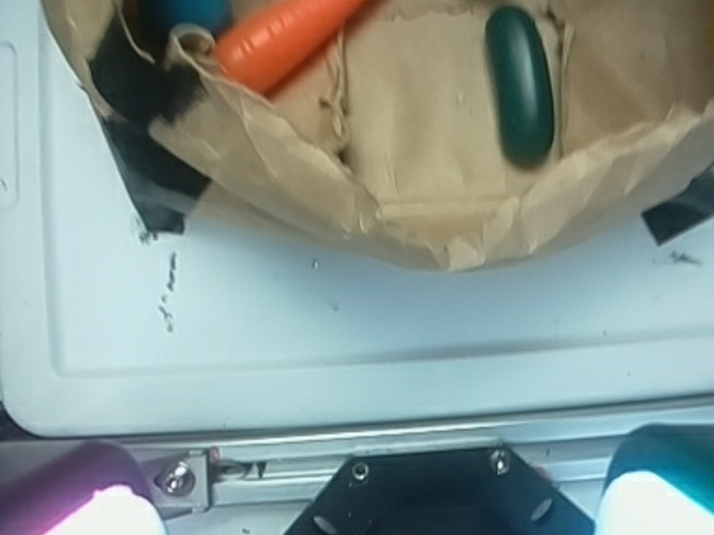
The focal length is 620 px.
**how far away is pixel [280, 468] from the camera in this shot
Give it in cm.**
~29.1 cm.

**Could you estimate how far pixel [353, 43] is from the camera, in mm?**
~289 mm.

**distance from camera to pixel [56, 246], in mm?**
~299 mm.

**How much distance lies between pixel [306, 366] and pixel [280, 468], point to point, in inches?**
~2.0 in.

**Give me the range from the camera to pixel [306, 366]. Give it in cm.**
~29.0 cm.

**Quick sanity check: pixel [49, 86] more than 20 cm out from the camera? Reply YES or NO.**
YES.

